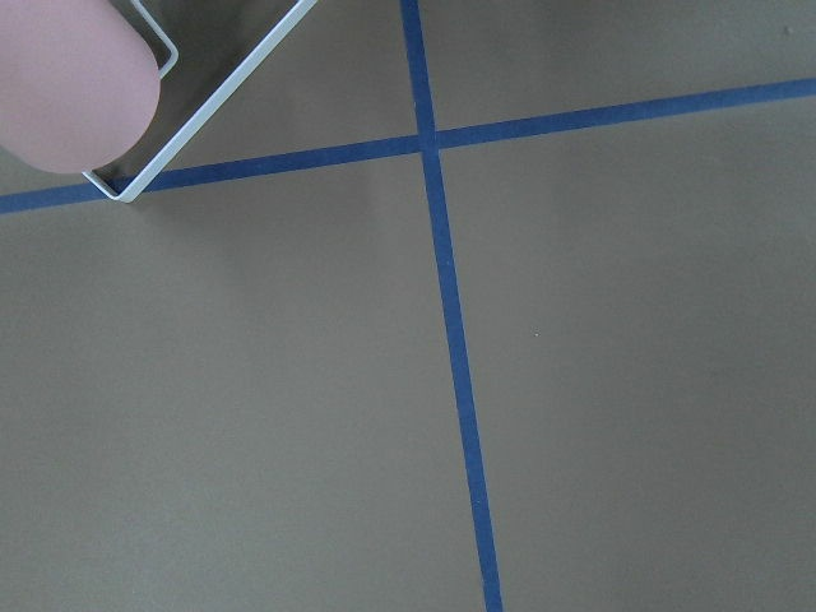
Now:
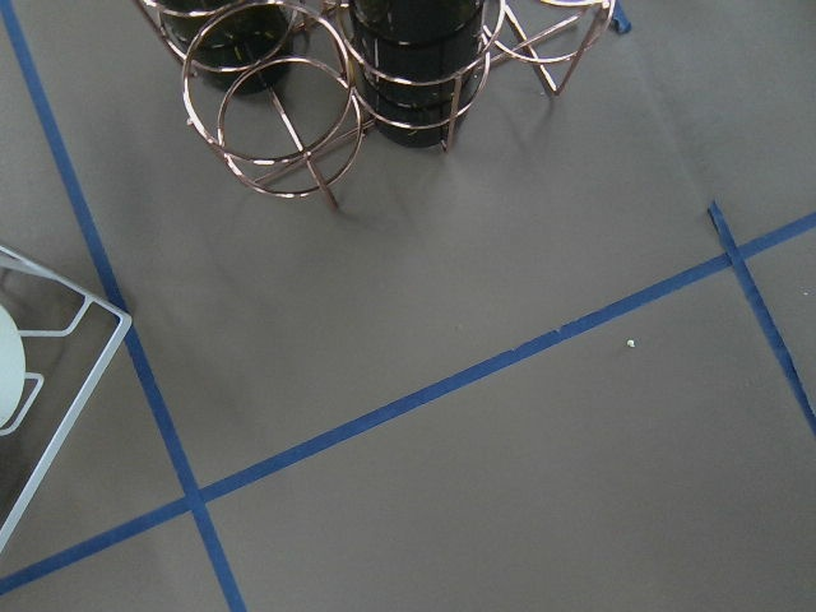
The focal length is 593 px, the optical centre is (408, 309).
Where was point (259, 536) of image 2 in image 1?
[491, 203]
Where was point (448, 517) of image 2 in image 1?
[708, 244]
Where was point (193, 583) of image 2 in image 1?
[403, 234]
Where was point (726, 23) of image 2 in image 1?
out of view
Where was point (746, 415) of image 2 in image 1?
out of view
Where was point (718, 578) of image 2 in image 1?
out of view
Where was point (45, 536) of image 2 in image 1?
[247, 133]
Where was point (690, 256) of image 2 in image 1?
out of view
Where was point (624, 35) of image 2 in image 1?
out of view
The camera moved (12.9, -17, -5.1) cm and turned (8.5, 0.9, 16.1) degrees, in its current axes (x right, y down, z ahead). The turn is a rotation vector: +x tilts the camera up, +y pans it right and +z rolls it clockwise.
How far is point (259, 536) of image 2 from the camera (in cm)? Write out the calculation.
In image 1: (491, 203)
Lens distortion: small
Without the rotation = (491, 203) rotated by (-8.5, -0.9, -16.1) degrees = (460, 274)
Parallax in y = 274 - 536 = -262 px
Pixels from centre = 274 - 309 = -35 px
Depth = (focal length × move down - pixels from centre × move ahead) / parallax = (593 × (-17) - (-35) × (-5.1)) / (-262) = (-10081 - 178.5) / (-262) = -10259.5 / (-262) = 39.2 cm
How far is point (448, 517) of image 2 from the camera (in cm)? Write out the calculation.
In image 1: (708, 244)
Lens distortion: small
Without the rotation = (708, 244) rotated by (-8.5, -0.9, -16.1) degrees = (675, 254)
Parallax in y = 254 - 517 = -263 px
Pixels from centre = 254 - 309 = -55 px
Depth = (focal length × move down - pixels from centre × move ahead) / parallax = (593 × (-17) - (-55) × (-5.1)) / (-263) = (-10081 - 280.5) / (-263) = -10361.5 / (-263) = 39.4 cm
